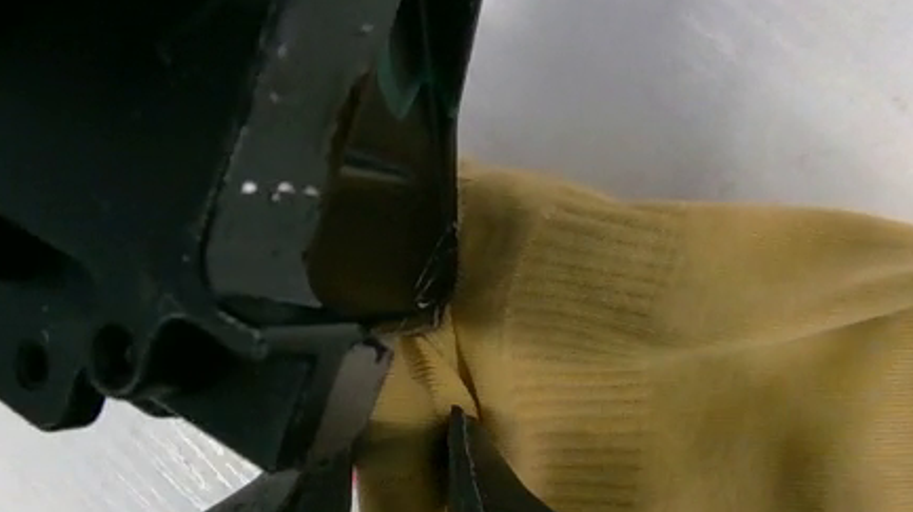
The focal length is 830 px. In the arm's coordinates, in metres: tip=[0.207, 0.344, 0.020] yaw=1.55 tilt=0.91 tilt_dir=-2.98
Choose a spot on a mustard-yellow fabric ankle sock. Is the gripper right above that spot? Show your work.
Mustard-yellow fabric ankle sock: pixel (736, 388)
Spot straight below the gripper: (398, 435)
Error right in the image: about 0.058 m
Error up in the image: about 0.008 m
Image right, in the arm's axes = (cos(yaw), sin(yaw)) = (cos(1.55), sin(1.55)) = (0.021, 1.000)
Image up, in the arm's axes = (-sin(yaw), cos(yaw)) = (-1.000, 0.021)
Move = error right * image right + error up * image up = 0.058 * (0.021, 1.000) + 0.008 * (-1.000, 0.021) = (-0.007, 0.058) m
Target = tip + move = (0.207, 0.344) + (-0.007, 0.058) = (0.200, 0.402) m
Distance to move = sqrt((-0.007)^2 + 0.058^2) = 0.058 m
Lined up (within 0.02 m)? 0.058 >= 0.02, so no
